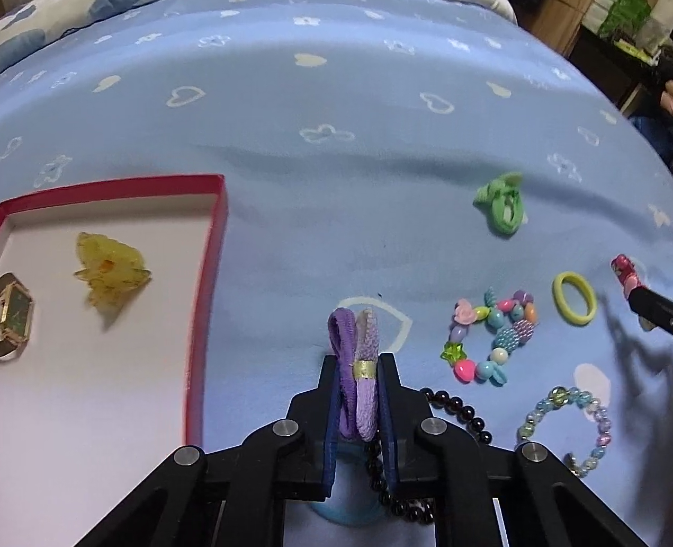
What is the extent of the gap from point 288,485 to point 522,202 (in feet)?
0.819

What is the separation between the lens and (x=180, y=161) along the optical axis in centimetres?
20.7

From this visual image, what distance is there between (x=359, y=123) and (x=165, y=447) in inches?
10.12

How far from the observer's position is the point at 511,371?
0.152 meters

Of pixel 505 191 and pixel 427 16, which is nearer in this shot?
pixel 505 191

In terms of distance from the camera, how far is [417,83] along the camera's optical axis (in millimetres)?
305

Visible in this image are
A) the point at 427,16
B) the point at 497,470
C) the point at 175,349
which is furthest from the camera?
the point at 427,16

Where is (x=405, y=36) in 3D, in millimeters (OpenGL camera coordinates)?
(96, 359, -391)

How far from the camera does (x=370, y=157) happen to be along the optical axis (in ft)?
0.743

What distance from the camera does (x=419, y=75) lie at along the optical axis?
1.044 feet

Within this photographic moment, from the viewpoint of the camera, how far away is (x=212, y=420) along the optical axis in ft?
0.421

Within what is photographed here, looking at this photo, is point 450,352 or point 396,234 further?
point 396,234

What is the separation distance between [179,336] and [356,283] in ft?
0.314

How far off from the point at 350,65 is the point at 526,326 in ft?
1.017

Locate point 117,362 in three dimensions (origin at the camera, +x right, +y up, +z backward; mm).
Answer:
(-111, -43, -134)

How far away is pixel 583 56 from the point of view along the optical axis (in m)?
1.070

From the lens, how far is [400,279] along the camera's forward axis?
0.178 metres

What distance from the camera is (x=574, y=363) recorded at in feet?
0.508

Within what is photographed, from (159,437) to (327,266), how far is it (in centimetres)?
12.3

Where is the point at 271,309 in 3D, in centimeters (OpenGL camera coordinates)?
(-3.2, -1.8, -16.1)

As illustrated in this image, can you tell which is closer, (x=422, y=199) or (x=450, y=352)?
(x=450, y=352)

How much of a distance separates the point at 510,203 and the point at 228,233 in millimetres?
193

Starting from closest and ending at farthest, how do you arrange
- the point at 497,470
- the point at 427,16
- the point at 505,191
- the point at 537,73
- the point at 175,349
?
the point at 497,470 → the point at 175,349 → the point at 505,191 → the point at 537,73 → the point at 427,16
